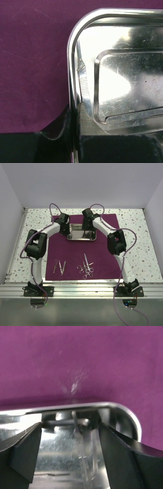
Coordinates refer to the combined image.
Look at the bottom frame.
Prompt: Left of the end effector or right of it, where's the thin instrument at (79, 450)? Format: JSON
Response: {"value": "right"}

